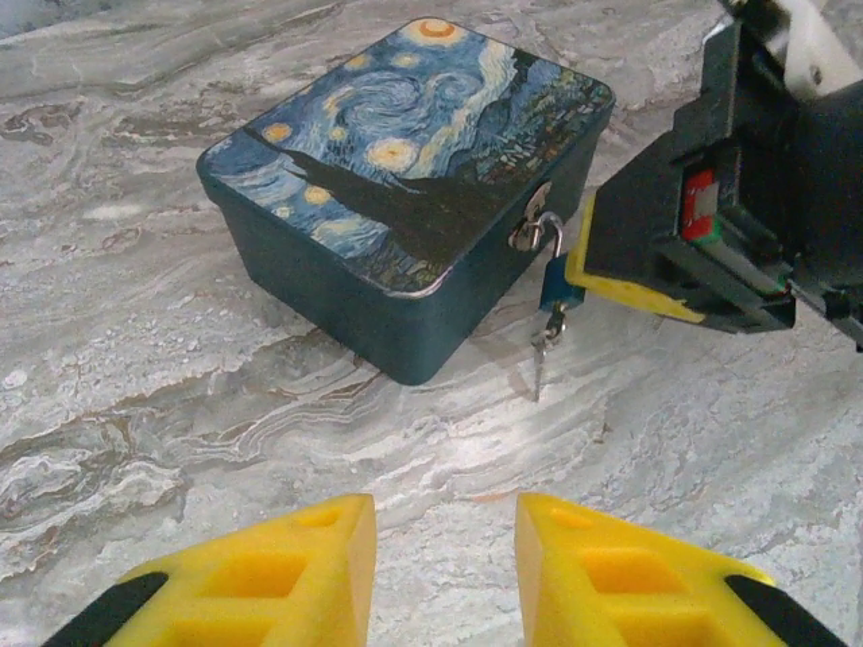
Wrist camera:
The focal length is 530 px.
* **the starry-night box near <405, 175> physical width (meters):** 0.144
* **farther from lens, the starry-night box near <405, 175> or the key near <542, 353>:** key
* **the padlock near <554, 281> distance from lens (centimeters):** 24.5
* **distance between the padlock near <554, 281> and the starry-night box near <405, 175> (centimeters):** 8.3
